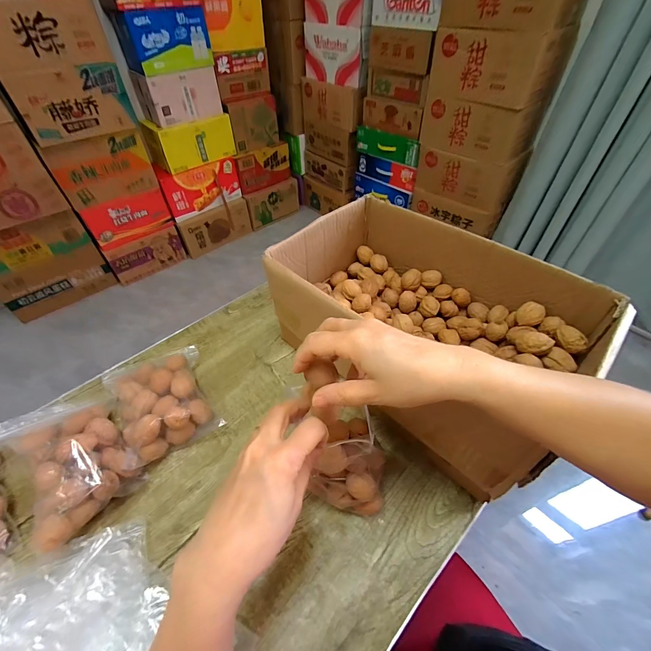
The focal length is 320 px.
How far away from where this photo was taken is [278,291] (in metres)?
0.475

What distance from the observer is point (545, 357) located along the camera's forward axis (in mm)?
416

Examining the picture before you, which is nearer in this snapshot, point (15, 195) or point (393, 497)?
point (393, 497)

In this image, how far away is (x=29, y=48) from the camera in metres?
1.062

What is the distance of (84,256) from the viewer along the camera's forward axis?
4.952 ft

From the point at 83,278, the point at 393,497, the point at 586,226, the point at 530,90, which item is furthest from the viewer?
the point at 83,278

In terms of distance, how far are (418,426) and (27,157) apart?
5.409 ft

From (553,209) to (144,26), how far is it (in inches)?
68.72

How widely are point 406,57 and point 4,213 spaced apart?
1707mm

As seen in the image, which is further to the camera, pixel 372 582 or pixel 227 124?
pixel 227 124

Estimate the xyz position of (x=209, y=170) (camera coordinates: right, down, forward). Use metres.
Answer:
(-0.599, -0.799, 1.653)

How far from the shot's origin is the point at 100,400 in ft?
1.641

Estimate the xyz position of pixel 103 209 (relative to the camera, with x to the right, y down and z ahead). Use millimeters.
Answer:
(-1000, -524, 1445)

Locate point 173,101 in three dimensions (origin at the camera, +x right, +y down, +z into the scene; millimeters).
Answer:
(-680, -1005, 1438)

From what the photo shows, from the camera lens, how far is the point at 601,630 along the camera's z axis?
2.605 feet

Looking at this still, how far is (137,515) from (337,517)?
0.248 m

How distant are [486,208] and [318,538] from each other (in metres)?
1.410

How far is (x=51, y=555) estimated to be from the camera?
346 millimetres

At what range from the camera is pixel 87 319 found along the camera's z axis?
1544 mm

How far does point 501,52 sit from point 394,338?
4.369ft

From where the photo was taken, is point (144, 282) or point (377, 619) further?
point (144, 282)

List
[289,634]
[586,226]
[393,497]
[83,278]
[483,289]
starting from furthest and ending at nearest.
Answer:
1. [83,278]
2. [586,226]
3. [483,289]
4. [393,497]
5. [289,634]

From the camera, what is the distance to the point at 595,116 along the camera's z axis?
1059 millimetres
